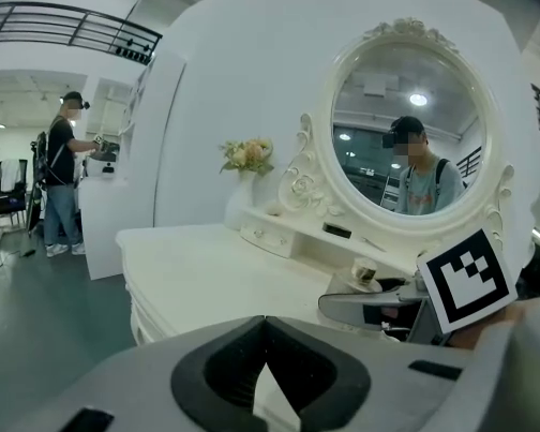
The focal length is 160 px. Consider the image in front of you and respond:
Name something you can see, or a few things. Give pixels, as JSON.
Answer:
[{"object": "standing person", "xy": [63, 173]}, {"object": "oval mirror", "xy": [410, 140]}]

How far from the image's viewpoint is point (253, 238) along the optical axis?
430 mm

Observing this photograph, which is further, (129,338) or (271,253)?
(129,338)

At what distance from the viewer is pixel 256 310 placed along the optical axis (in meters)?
0.191

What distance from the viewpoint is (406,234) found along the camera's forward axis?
0.324m

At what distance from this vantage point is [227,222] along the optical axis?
53.5 centimetres

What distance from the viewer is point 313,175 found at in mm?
464

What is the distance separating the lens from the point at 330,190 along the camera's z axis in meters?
0.437

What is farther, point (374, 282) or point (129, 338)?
point (129, 338)

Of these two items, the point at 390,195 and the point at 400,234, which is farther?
the point at 390,195

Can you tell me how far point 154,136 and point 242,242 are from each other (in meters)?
1.289

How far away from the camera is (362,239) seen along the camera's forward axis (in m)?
0.380

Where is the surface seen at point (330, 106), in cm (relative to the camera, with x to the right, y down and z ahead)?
(18.3, -33.7, 44.1)

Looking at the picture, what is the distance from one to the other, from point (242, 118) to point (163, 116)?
927 millimetres

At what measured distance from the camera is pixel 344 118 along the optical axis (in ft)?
1.461

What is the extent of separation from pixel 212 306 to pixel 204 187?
0.759 meters

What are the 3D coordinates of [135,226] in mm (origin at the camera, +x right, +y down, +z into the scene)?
(-1138, 61, 1131)

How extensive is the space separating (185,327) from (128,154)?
1.538m
